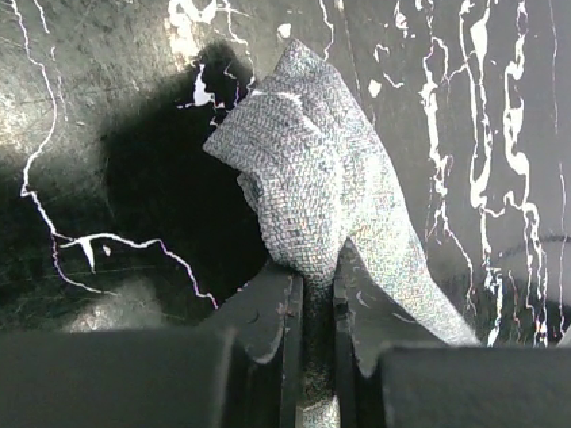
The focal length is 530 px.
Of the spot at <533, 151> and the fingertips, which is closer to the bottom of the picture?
the fingertips
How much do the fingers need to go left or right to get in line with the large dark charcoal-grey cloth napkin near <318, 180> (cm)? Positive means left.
0.1
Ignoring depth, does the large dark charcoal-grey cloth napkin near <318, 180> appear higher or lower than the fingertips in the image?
higher
